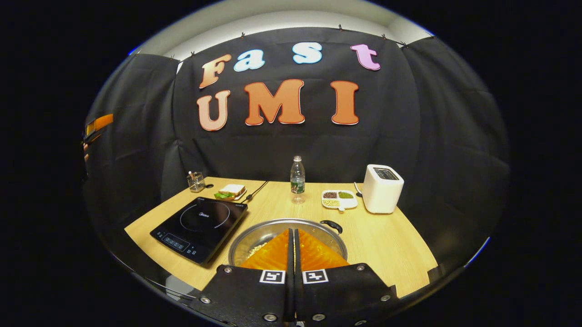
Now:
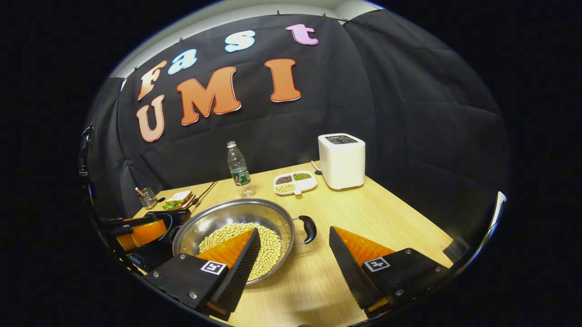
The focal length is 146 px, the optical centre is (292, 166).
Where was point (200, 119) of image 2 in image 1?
[264, 123]
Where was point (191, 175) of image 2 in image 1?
[242, 169]
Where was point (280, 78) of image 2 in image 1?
[342, 101]
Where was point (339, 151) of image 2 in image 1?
[382, 183]
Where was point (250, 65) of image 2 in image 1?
[316, 81]
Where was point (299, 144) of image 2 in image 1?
[348, 165]
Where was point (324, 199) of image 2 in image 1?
[360, 218]
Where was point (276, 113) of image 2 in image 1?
[333, 133]
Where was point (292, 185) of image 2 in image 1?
[337, 201]
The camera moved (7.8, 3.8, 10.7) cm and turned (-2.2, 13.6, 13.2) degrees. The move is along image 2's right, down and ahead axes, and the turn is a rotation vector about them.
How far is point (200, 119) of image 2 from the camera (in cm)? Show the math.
In image 1: (264, 123)
Lens distortion: too large to triangulate
Depth ≈ 63.0 cm
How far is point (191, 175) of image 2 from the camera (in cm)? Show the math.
In image 1: (242, 169)
Lens distortion: too large to triangulate
Depth ≈ 72.4 cm
